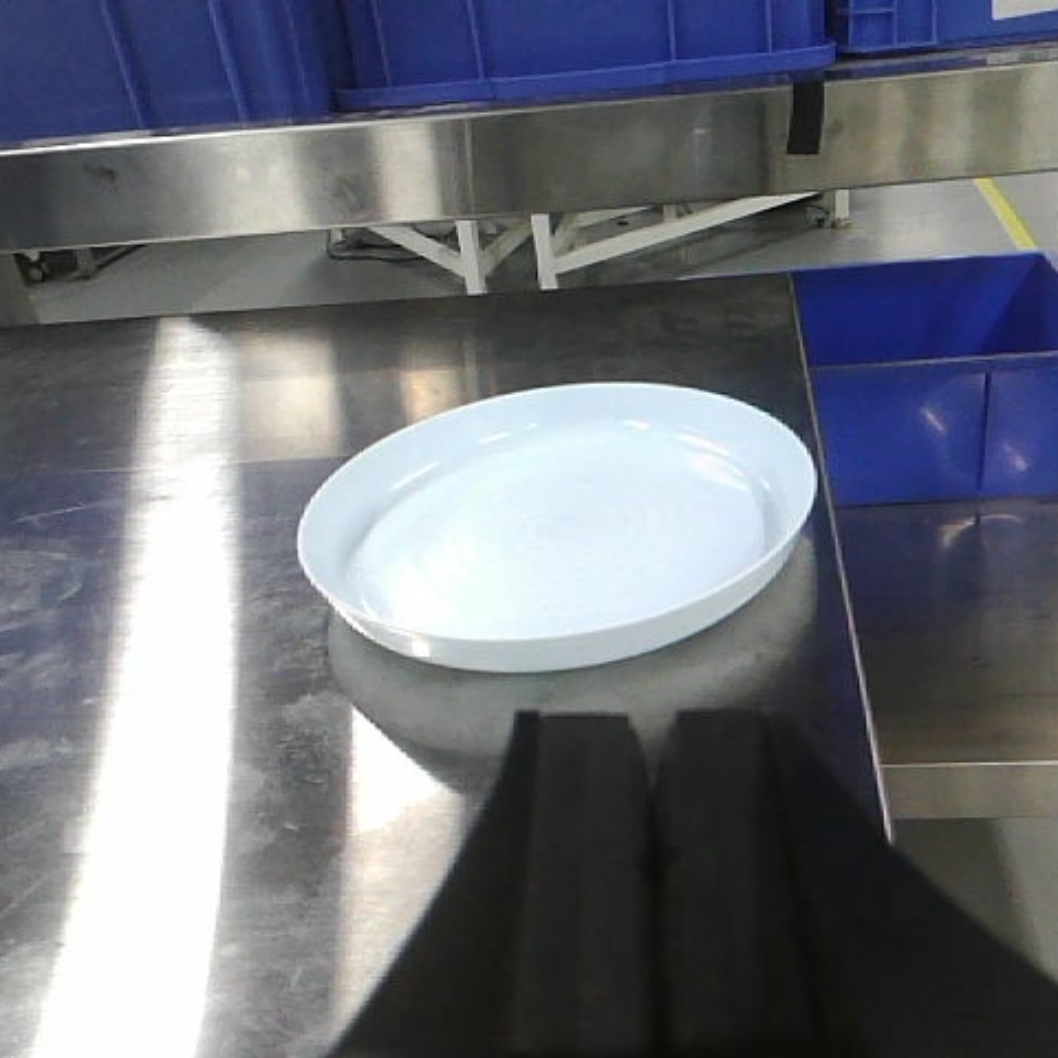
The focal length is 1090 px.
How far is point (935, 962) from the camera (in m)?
0.074
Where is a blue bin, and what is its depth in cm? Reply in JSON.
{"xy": [966, 373], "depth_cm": 110.5}
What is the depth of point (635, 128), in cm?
59.5
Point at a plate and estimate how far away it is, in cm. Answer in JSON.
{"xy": [560, 527], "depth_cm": 40.0}
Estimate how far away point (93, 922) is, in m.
0.261
